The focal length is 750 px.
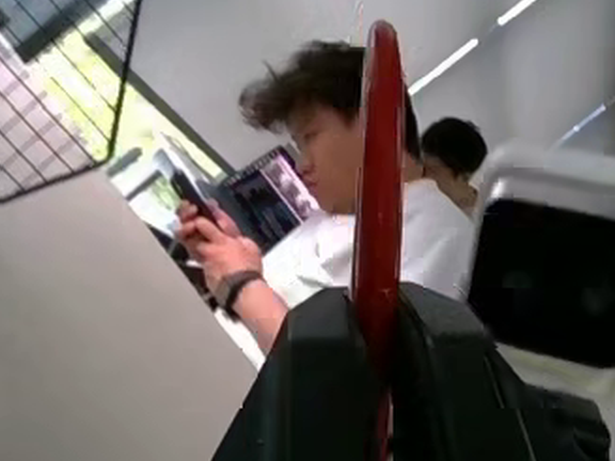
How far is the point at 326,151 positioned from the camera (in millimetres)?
1015

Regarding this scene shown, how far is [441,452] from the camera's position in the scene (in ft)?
0.216

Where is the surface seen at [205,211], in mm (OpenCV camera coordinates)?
(-133, -25, 973)

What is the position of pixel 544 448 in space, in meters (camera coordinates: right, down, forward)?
(0.022, 0.020, 0.067)

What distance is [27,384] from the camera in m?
0.297

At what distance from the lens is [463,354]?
0.075 m

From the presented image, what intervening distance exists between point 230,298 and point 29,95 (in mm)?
370

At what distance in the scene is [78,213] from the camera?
54.9 centimetres

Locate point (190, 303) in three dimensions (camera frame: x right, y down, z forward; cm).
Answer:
(-12.0, 7.5, 75.9)

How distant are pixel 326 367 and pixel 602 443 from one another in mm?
116

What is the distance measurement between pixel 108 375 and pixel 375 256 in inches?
12.49

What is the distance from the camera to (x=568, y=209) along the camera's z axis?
168mm

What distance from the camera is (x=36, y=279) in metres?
0.383

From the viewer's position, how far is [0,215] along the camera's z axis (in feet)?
1.312

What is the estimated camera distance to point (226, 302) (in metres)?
0.939
